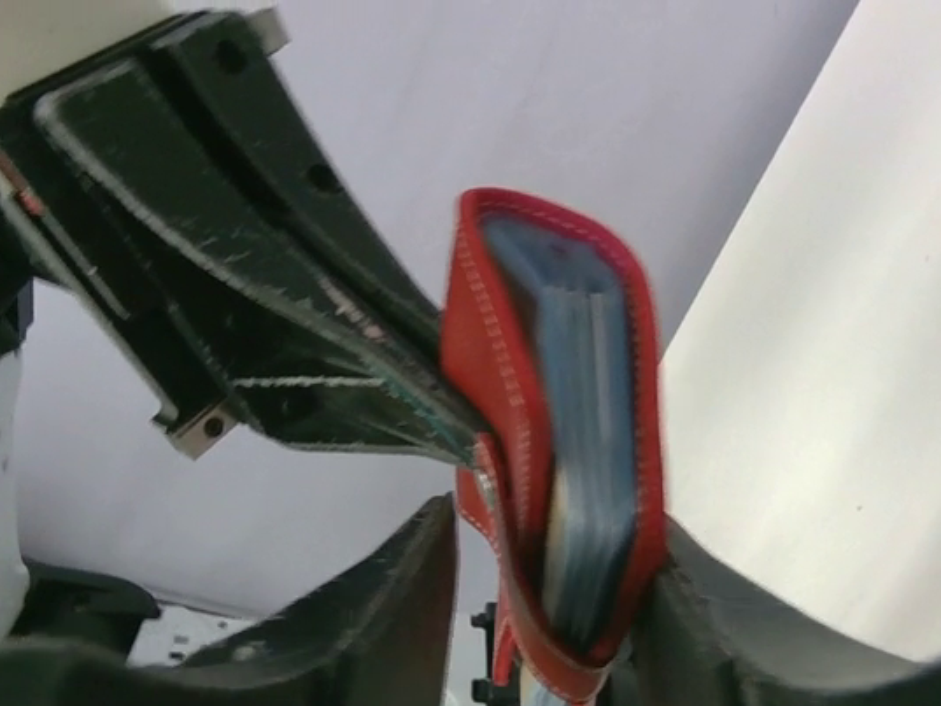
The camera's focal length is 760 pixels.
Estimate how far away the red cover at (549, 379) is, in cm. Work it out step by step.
Physical size ≈ 8.9 cm
Edges: (542, 201), (564, 698)
Apparent size = √((564 - 542)² + (698 - 201)²) = 497 px
Distance = focal length × physical size / apparent size = 760 × 8.9 / 497 = 13.6 cm
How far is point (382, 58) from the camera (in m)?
0.585
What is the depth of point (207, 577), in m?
0.752
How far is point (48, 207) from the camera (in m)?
0.161
